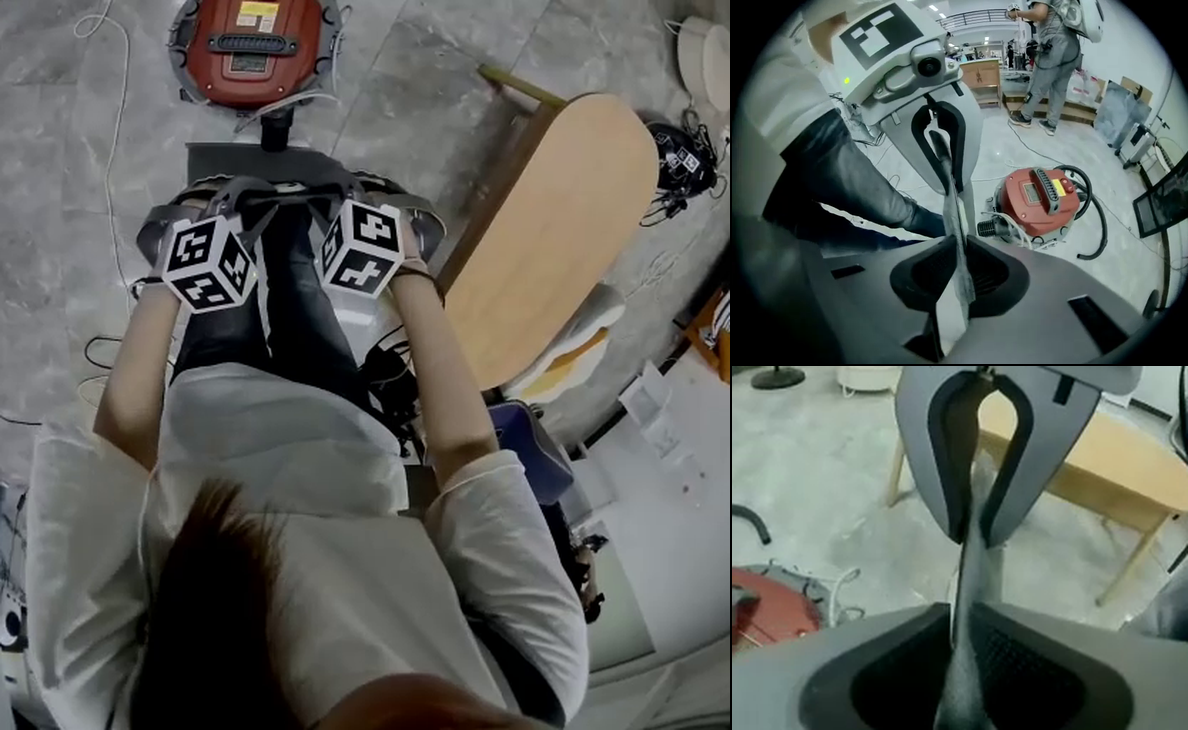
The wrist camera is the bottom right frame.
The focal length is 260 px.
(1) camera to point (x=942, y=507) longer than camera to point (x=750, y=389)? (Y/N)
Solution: N.
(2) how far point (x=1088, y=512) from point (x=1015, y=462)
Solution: 1243 millimeters.
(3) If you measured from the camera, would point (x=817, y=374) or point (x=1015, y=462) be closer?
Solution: Point (x=1015, y=462).
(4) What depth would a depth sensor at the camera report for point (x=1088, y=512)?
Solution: 1204 millimeters.
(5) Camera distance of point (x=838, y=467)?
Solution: 1061 millimeters.
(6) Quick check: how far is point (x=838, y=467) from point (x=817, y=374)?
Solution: 1305 millimeters.
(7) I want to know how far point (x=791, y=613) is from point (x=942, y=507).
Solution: 252 millimeters.
